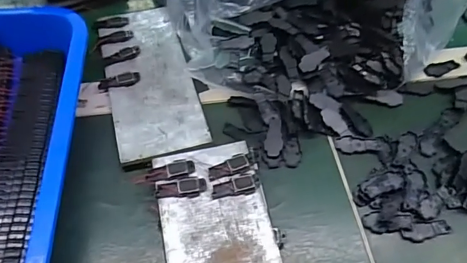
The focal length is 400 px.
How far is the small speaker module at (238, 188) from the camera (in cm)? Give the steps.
Opposite edges: (212, 188), (258, 181)
Actual size: about 3.6 cm
Size in the image = sqrt((258 - 212)^2 + (188 - 181)^2) = 47 px
Distance from the camera = focal length * actual size / size in the image = 400 * 3.6 / 47 = 30.6 cm
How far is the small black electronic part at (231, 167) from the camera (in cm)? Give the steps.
Opposite edges: (208, 175), (249, 159)
Actual size: about 3.5 cm
Size in the image = sqrt((249 - 208)^2 + (175 - 159)^2) = 44 px
Distance from the camera = focal length * actual size / size in the image = 400 * 3.5 / 44 = 31.8 cm
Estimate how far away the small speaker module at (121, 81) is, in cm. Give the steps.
Opposite edges: (97, 86), (140, 76)
Actual size: about 4.2 cm
Size in the image = sqrt((140 - 97)^2 + (86 - 76)^2) = 44 px
Distance from the camera = focal length * actual size / size in the image = 400 * 4.2 / 44 = 38.2 cm
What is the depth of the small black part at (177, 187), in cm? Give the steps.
Opposite edges: (155, 188), (207, 186)
Actual size: about 4.0 cm
Size in the image = sqrt((207 - 155)^2 + (188 - 186)^2) = 52 px
Distance from the camera = focal length * actual size / size in the image = 400 * 4.0 / 52 = 30.8 cm
